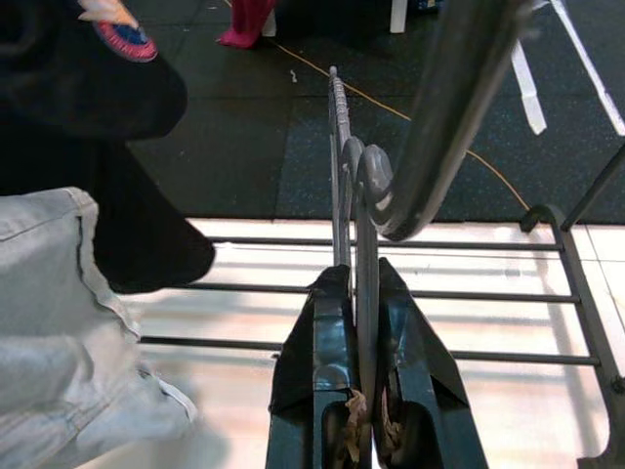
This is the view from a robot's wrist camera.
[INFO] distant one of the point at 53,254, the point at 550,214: The point at 550,214
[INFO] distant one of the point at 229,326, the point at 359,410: The point at 229,326
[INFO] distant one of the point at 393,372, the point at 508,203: The point at 508,203
